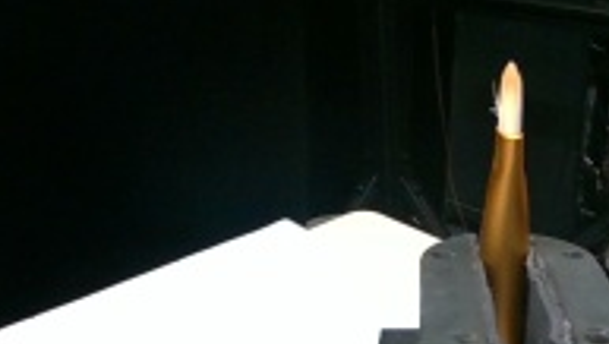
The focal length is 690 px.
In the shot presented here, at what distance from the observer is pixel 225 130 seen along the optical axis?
154.1 cm

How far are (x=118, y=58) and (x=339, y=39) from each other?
56.2 centimetres

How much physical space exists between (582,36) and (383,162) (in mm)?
538

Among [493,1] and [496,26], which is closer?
[493,1]

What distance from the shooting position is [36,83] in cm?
124.2

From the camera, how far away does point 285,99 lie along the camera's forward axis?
5.389 ft

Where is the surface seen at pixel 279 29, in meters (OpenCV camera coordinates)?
(-0.045, -0.307, 1.586)

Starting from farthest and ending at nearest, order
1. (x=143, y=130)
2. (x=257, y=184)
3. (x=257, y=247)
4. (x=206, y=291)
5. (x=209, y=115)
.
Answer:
(x=257, y=184) → (x=209, y=115) → (x=143, y=130) → (x=257, y=247) → (x=206, y=291)

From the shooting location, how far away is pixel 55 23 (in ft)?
4.088

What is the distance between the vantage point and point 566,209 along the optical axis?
1645 millimetres

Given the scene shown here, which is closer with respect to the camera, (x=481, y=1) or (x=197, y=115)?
(x=481, y=1)

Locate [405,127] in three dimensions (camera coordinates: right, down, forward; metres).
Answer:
(0.241, -0.103, 1.623)

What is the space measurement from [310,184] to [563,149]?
2.074ft

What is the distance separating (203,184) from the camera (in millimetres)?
1531

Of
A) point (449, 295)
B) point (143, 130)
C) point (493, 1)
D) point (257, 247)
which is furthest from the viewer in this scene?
point (143, 130)

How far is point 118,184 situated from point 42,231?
160 mm

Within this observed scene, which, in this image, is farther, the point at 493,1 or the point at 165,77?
the point at 165,77

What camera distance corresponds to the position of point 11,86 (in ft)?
3.996

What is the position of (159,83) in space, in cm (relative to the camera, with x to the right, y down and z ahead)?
(-26.4, -16.2, 140.7)

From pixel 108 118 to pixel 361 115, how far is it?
65.4 centimetres

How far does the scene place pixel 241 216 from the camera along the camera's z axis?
5.351ft

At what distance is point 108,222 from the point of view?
1.393 metres

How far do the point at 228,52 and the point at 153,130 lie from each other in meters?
0.231
